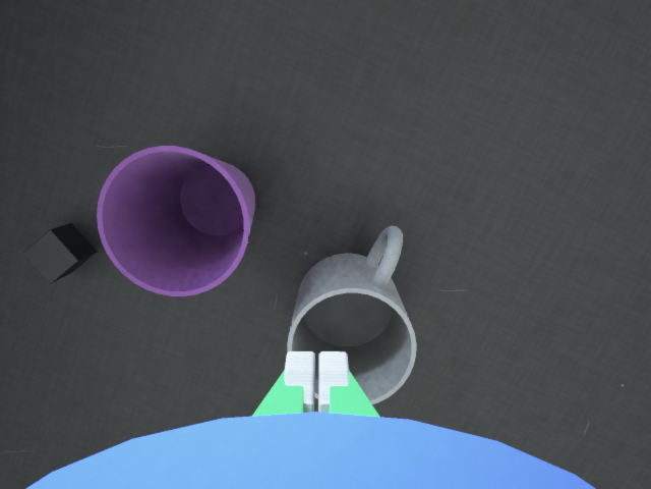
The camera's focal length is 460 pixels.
Prompt: Tell me the distance between point (527,217) and the cube located at (59,252). [inches] Return JSON.
Response: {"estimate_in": 13.9}

Prompt: What is the depth value of the cup located at (175,219) in inches? Return JSON.
Response: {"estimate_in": 13.5}

Prompt: Where along the depth axis is the mug located at (358,317), counting from the camera in inches? Return JSON.
Response: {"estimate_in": 14.7}

Prompt: the camera and the cube located at (59,252) less than 20 inches apart? Return JSON.
Response: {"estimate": true}

Prompt: How far does the mug located at (358,317) sit from the cup located at (175,219) in inches? Return JSON.
Response: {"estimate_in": 6.3}

